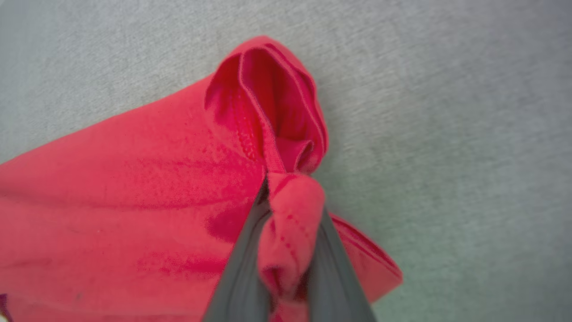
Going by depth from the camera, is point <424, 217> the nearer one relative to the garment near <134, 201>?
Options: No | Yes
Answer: Yes
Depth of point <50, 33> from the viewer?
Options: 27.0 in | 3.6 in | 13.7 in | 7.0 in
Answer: 7.0 in
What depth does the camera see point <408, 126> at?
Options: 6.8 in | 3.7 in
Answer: 3.7 in
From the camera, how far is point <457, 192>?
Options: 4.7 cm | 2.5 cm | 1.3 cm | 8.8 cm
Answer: 8.8 cm
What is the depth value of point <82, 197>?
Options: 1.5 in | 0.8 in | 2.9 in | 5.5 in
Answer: 5.5 in
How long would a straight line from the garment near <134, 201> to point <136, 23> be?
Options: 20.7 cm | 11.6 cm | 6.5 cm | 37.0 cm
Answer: 11.6 cm
